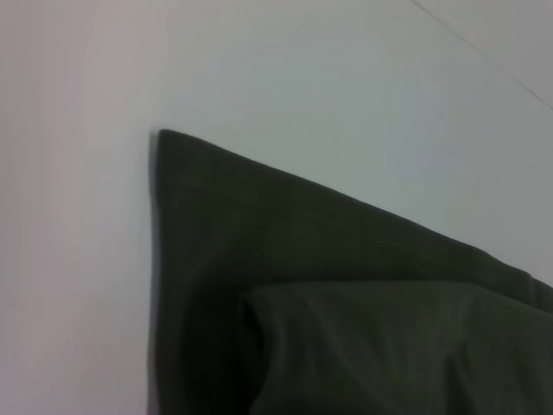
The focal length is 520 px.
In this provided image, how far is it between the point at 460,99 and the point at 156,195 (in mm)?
249

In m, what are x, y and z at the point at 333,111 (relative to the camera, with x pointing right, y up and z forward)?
(0.033, 0.051, 0.272)

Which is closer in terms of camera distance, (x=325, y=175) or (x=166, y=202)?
(x=166, y=202)

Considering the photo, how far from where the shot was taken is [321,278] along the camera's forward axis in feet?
0.756

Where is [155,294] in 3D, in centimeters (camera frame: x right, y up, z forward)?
(-3.9, -2.9, 18.0)

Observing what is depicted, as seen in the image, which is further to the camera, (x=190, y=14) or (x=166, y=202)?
(x=190, y=14)

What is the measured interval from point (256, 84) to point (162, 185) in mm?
78

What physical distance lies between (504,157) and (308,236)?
0.673ft

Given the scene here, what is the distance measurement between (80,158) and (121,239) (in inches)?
1.21

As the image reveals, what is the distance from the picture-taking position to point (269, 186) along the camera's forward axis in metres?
0.227

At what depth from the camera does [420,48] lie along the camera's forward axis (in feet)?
1.151

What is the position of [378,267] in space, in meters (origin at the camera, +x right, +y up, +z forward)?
(0.052, -0.027, 0.253)

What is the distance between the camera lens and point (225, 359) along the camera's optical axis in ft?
0.627

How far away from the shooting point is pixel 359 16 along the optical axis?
318 millimetres

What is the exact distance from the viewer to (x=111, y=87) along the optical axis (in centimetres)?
19.7

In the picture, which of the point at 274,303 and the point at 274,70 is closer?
the point at 274,303

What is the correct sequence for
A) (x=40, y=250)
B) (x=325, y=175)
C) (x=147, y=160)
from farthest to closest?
(x=325, y=175)
(x=147, y=160)
(x=40, y=250)

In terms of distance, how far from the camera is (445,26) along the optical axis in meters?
0.384

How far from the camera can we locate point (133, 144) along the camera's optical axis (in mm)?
194

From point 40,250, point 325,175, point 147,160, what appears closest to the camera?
point 40,250

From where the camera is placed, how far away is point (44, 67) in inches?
7.23

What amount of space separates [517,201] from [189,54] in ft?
0.813

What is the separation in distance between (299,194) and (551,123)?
310mm
